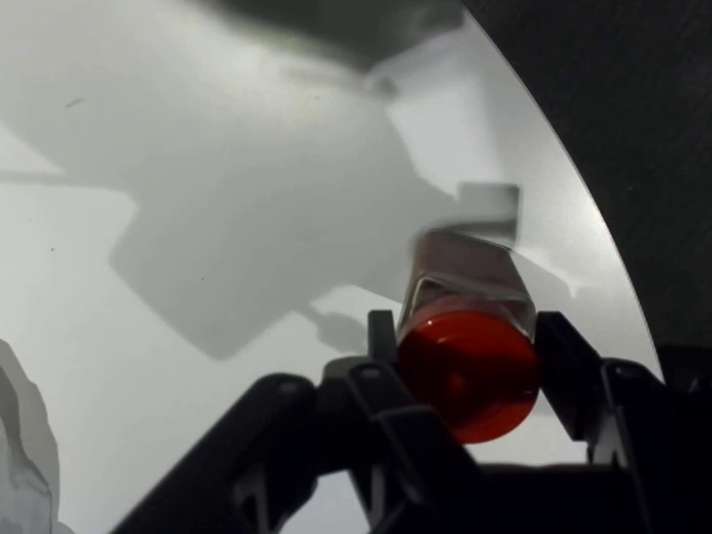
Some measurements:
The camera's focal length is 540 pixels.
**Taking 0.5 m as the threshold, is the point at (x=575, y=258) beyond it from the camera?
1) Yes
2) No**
2) No

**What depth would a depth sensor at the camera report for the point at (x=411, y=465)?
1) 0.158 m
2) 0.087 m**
2) 0.087 m

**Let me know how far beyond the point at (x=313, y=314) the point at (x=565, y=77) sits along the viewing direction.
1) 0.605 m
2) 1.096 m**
1) 0.605 m

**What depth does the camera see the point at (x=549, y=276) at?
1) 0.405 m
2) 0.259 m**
2) 0.259 m

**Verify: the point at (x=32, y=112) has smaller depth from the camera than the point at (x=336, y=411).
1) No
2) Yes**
1) No

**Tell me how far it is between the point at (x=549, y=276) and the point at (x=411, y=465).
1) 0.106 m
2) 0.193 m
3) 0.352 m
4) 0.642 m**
2) 0.193 m

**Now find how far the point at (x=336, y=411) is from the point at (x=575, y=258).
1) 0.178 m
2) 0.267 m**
1) 0.178 m

